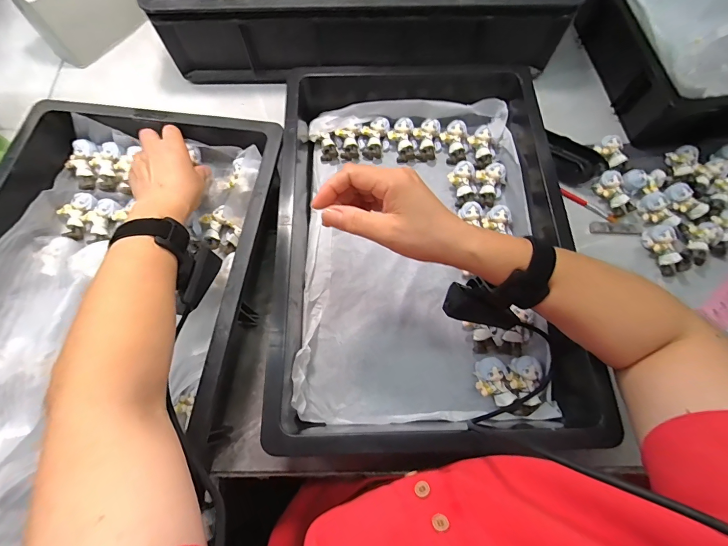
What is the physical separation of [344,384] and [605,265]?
27.5 centimetres

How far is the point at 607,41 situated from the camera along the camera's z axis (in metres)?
0.474

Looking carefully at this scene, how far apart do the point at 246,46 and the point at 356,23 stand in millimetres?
156

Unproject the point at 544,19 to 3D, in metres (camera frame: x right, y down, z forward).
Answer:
(0.233, -0.326, 0.440)

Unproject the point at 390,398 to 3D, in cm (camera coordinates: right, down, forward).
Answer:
(3.0, 13.9, 37.8)

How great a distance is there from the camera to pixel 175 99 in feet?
1.724

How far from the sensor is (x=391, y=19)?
0.445 metres

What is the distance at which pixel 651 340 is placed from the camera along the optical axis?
0.835ft

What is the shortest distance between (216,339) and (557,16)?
558mm

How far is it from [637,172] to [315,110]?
0.423 metres

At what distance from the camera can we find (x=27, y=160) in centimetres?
38.3

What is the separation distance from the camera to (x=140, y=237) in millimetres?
283

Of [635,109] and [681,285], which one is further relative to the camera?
[635,109]

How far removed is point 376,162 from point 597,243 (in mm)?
306

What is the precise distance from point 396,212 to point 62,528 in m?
0.264

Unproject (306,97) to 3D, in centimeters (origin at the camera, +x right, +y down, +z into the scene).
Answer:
(-7.5, -23.0, 44.7)

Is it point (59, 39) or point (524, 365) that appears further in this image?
point (59, 39)

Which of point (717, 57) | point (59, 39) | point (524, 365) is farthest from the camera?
point (59, 39)

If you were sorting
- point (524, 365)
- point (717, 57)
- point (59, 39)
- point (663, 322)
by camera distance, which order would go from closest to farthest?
point (663, 322), point (524, 365), point (717, 57), point (59, 39)

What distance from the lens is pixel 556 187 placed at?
14.55 inches

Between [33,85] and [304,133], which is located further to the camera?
[33,85]

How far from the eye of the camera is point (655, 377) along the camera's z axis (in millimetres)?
255

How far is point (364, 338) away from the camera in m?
0.401
